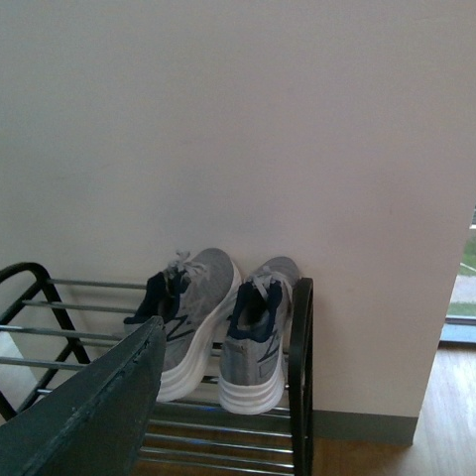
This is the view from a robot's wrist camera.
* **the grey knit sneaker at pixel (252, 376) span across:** 6.7 cm
